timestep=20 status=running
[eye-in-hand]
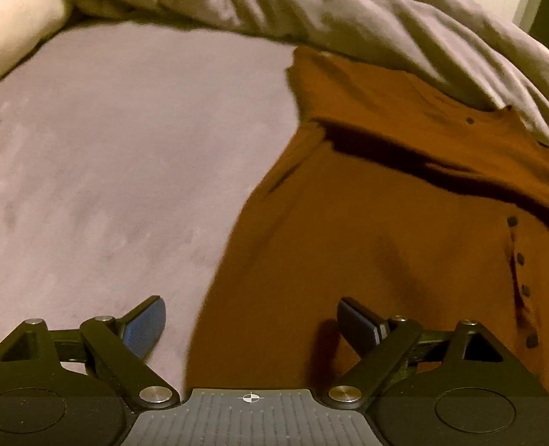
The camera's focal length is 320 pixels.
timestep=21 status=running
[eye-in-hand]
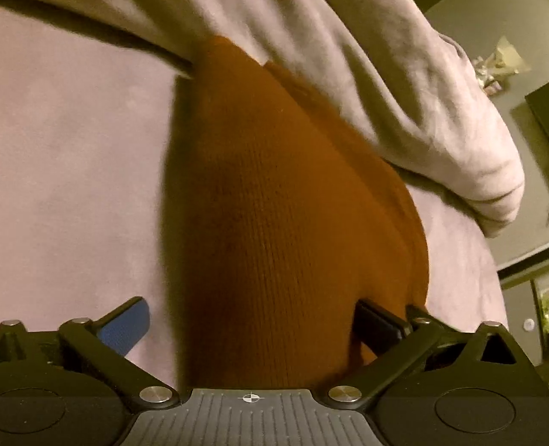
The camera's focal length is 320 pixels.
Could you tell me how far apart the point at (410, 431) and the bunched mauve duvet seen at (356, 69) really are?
28.9 centimeters
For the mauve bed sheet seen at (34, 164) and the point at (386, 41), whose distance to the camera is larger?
the point at (386, 41)
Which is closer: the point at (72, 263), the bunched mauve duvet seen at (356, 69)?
the point at (72, 263)
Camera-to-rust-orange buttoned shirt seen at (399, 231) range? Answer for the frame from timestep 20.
22.0 centimeters
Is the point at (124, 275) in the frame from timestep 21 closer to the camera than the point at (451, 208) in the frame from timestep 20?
yes
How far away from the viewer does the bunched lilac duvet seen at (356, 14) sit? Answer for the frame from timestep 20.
38.3 centimeters
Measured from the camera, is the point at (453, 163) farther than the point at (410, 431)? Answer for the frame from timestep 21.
yes
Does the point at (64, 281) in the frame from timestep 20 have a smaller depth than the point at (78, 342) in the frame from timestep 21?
no
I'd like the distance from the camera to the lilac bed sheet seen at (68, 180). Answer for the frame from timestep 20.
21.4 centimeters
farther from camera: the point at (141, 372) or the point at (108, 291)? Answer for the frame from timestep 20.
the point at (108, 291)
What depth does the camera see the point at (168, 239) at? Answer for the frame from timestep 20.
19.6 centimeters
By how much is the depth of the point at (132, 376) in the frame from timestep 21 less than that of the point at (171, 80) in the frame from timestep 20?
26.0 centimeters
